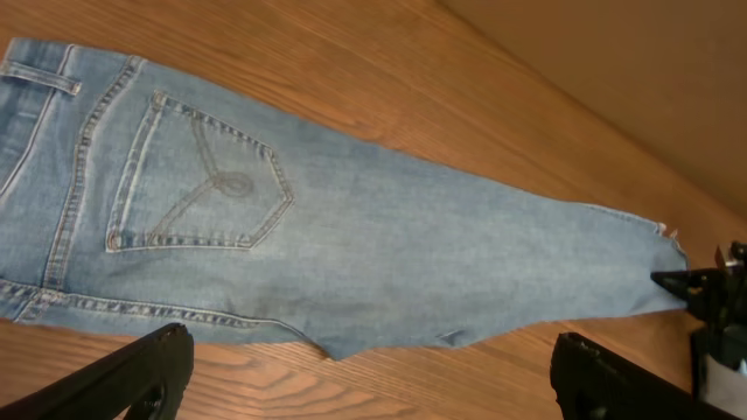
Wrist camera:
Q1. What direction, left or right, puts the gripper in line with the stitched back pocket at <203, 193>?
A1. Left

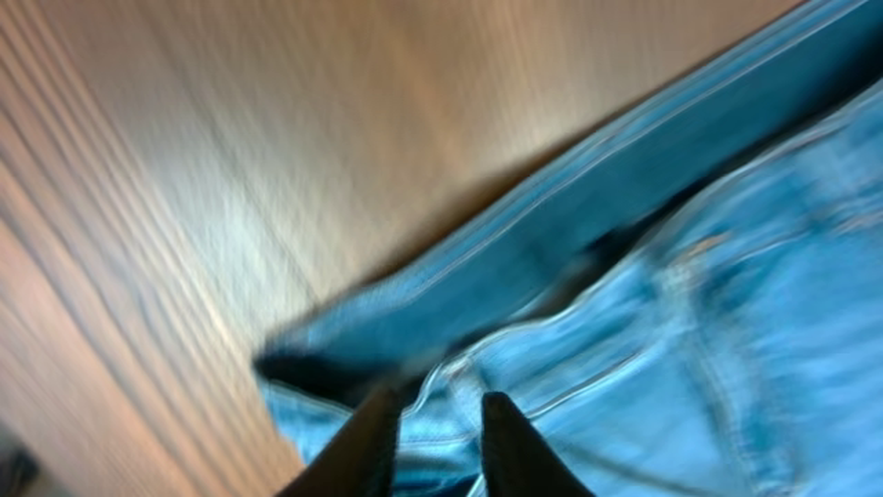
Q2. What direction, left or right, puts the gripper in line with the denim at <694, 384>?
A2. Right

